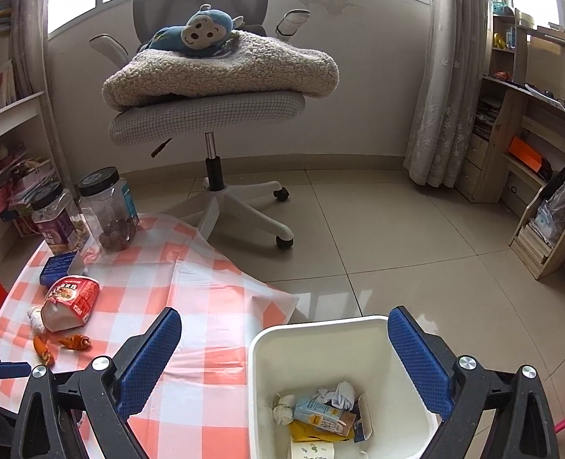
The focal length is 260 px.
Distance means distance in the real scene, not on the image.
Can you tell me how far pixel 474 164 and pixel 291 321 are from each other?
1.255m

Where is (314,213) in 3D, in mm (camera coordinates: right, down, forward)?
(128, -63, 1029)

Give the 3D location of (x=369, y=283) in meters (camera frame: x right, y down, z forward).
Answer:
(0.269, 0.164, 0.740)

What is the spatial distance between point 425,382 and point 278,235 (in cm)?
75.4

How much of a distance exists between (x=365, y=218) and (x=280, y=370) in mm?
767

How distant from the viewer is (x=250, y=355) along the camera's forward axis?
300 mm

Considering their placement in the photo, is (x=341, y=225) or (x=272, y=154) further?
(x=272, y=154)

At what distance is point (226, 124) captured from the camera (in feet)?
1.649

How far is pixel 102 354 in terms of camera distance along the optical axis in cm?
28.1

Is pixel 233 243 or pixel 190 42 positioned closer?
pixel 190 42

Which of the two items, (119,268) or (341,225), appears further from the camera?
(341,225)

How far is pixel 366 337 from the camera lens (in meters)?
0.350

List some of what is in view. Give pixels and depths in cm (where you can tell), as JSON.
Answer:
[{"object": "white bin", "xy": [418, 445]}, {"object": "milk carton", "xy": [323, 414], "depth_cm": 38.9}]

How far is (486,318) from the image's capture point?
0.590 m

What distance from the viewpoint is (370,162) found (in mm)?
1365

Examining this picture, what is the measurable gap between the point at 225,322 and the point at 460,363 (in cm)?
33.2

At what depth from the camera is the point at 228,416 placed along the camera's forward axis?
0.235 m

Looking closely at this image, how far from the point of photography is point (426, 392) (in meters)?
0.065
